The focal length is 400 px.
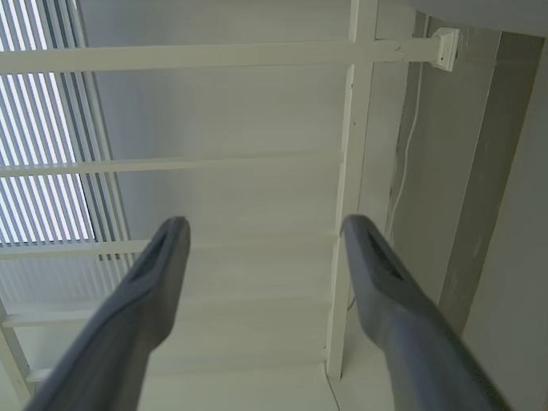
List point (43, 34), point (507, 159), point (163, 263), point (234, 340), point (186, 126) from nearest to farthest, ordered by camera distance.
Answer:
point (163, 263) → point (507, 159) → point (43, 34) → point (186, 126) → point (234, 340)

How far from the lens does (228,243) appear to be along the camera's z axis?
113.0cm

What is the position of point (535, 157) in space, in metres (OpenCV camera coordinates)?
(0.388, -0.071, 0.589)

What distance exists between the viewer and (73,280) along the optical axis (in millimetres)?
1059

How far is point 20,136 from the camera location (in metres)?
0.866

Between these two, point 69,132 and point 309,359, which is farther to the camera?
point 309,359

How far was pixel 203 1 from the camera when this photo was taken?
847mm

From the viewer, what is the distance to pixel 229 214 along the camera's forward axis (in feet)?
3.513

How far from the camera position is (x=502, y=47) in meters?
0.621

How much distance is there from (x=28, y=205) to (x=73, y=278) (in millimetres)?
239

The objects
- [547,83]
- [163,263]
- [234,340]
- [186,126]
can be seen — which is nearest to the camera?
[163,263]

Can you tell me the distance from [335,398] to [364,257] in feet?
3.781

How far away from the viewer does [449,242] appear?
0.824 metres

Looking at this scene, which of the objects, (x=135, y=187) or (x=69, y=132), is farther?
(x=135, y=187)

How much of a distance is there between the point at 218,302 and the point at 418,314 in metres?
1.088

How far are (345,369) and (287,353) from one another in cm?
17.6

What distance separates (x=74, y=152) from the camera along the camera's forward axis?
0.891 meters

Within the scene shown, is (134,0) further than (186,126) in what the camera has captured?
No

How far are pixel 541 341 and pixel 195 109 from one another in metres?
0.816

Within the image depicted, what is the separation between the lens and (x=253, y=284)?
1.153m

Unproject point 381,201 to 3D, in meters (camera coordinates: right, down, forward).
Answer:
(0.272, -0.010, 0.998)

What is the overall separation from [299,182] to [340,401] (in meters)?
0.627

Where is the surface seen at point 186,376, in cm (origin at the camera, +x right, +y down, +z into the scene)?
(-23.7, 46.6, 105.5)
